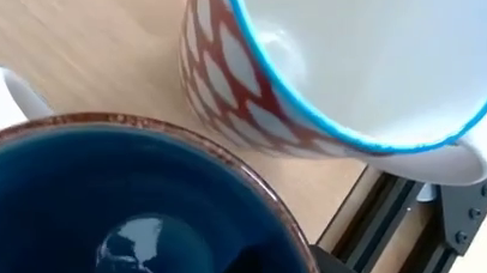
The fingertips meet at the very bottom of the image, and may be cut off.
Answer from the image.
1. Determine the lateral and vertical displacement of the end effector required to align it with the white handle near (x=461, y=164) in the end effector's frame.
right: 55 mm, up: 23 mm
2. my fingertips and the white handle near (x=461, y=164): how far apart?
roughly 62 mm
